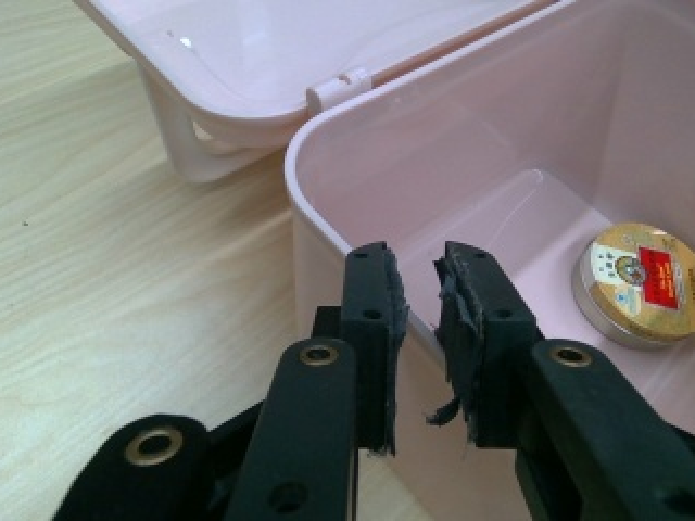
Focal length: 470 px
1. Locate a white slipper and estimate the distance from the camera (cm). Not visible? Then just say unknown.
unknown
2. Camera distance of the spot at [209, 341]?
23.2 centimeters
